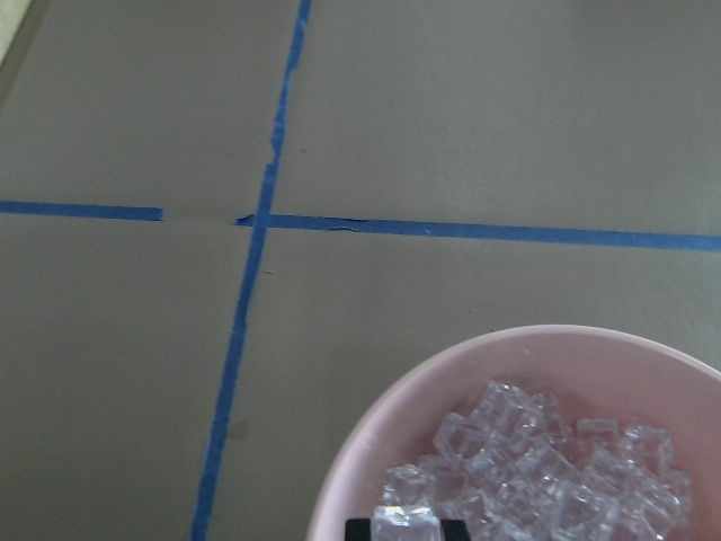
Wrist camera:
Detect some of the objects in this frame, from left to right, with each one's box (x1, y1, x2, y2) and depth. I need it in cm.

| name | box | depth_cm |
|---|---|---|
| blue tape | [0, 201, 164, 221] | 38.9 |
| blue tape | [189, 0, 311, 541] | 29.5 |
| blue tape | [235, 214, 721, 251] | 33.1 |
| pink bowl | [306, 326, 721, 541] | 23.5 |

